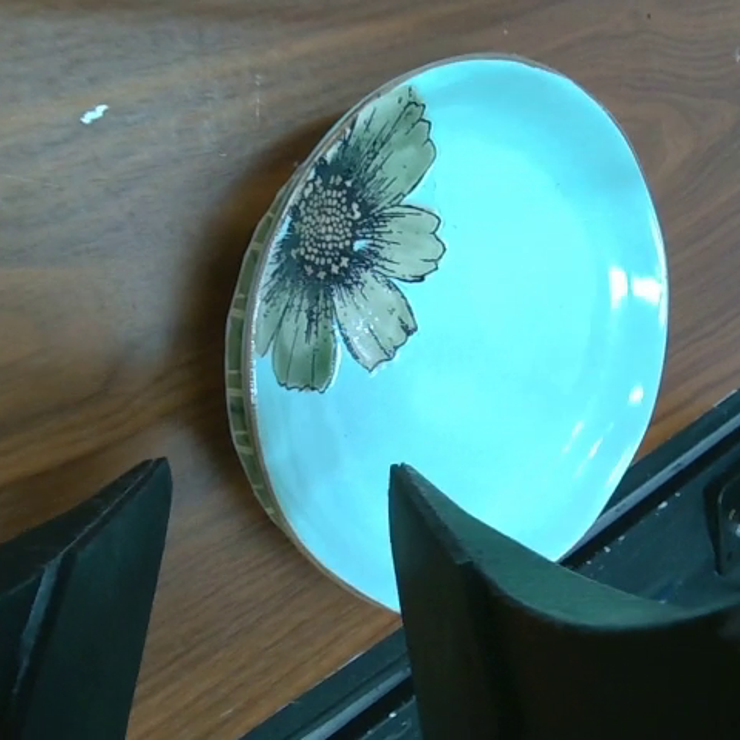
The flower or the blue plate: which one is farther away from the camera?
The blue plate.
What is the length of the flower at its widest or tallest, whichever is longer?
About 10 centimetres.
